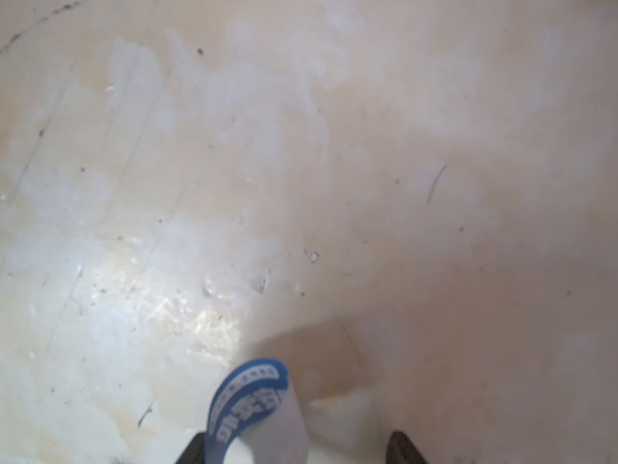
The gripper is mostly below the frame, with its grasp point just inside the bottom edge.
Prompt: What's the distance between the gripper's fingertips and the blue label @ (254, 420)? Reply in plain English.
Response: The gap from the gripper tips to the blue label @ (254, 420) is around 1.5 cm.

